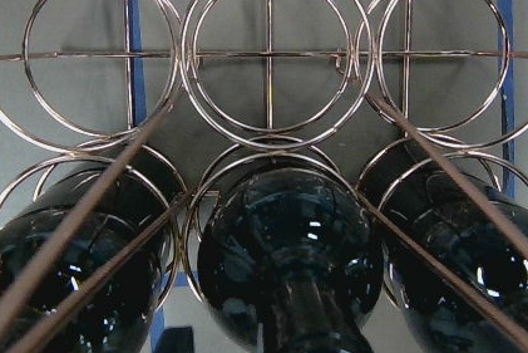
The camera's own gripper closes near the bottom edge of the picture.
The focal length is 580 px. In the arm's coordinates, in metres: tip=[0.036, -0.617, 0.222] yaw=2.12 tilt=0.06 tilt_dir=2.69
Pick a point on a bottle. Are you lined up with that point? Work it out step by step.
Bottle: at (103, 339)
Where the gripper would land: (332, 347)
Gap right in the image ~ -0.074 m
Gap up in the image ~ -0.013 m
Image right, in the arm's axes = (cos(yaw), sin(yaw)) = (cos(2.12), sin(2.12)) = (-0.522, 0.853)
Image up, in the arm's axes = (-sin(yaw), cos(yaw)) = (-0.853, -0.522)
Move = gap right * image right + gap up * image up = -0.074 * (-0.522, 0.853) + (-0.013) * (-0.853, -0.522) = (0.050, -0.056) m
Target = tip + move = (0.036, -0.617) + (0.050, -0.056) = (0.086, -0.673) m
Distance to move = sqrt(0.050**2 + (-0.056)**2) = 0.075 m
Lined up (within 0.02 m)? 0.075 >= 0.02, so no
